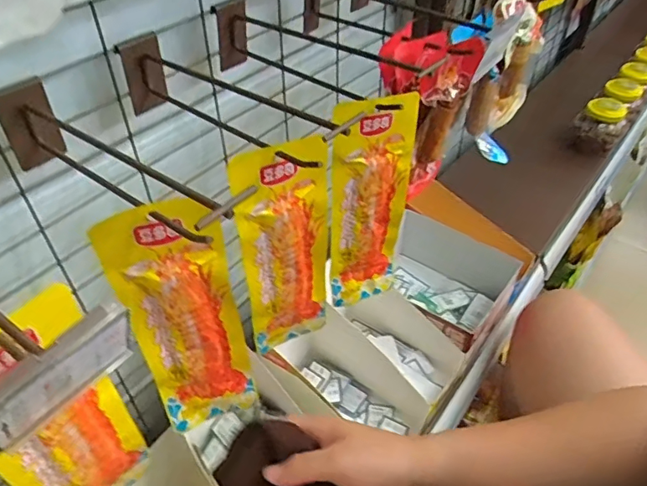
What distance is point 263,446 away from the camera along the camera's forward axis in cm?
38.1

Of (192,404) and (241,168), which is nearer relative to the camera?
(241,168)

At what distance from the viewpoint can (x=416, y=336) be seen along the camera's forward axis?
71.5 centimetres

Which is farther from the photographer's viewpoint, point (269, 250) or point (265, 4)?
point (265, 4)

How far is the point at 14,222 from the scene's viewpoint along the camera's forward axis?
42.2 cm

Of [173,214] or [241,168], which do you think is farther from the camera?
[241,168]

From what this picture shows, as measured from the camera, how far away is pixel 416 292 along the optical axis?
0.802 m

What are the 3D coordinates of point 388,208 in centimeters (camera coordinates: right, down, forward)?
(6.1, -3.3, 48.6)

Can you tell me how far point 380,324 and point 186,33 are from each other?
0.461 m

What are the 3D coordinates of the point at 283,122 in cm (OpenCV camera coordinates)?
(-4.6, -13.7, 59.3)

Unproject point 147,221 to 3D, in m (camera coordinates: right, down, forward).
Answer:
(-0.103, -0.013, 0.306)

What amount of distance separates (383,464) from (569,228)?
34.77 inches

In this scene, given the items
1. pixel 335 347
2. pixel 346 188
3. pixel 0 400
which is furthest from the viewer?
pixel 335 347

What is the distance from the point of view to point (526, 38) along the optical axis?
591 mm

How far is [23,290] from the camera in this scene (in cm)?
44.9

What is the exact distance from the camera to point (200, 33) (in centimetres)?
44.9

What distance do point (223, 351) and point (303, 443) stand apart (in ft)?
0.305

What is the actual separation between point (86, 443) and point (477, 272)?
2.025 feet

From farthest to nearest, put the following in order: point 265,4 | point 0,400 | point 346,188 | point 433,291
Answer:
point 433,291 → point 265,4 → point 346,188 → point 0,400

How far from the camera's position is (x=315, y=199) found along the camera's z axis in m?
0.400

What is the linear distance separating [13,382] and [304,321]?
329 millimetres

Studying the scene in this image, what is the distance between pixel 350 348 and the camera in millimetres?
665

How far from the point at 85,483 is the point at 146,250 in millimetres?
164
